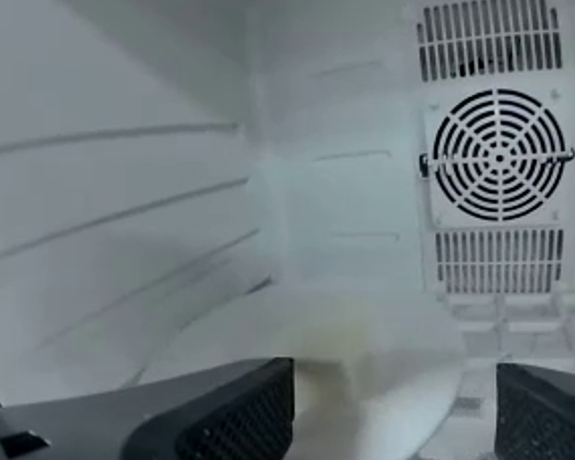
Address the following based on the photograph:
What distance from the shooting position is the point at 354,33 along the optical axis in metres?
0.17

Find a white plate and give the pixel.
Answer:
[370,376]

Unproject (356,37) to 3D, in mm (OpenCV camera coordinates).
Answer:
(38, -124, 172)

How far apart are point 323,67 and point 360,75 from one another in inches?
1.05

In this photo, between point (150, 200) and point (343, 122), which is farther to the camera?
point (343, 122)

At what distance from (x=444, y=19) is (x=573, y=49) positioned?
7.8 centimetres

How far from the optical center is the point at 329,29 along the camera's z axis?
180 mm

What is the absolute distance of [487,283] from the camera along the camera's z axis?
170 millimetres

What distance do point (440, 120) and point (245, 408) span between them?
0.17 meters

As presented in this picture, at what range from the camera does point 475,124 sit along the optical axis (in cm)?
14.4

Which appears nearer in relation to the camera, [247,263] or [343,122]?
[343,122]

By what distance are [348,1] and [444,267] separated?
0.624ft

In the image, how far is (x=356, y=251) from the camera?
220mm

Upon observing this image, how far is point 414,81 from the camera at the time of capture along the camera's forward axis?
0.530 feet

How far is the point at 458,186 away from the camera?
15.9 centimetres

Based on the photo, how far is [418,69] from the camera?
6.22 inches

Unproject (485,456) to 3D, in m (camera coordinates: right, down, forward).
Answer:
(0.144, 0.190, 0.179)

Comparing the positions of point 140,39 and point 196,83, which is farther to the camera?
point 196,83
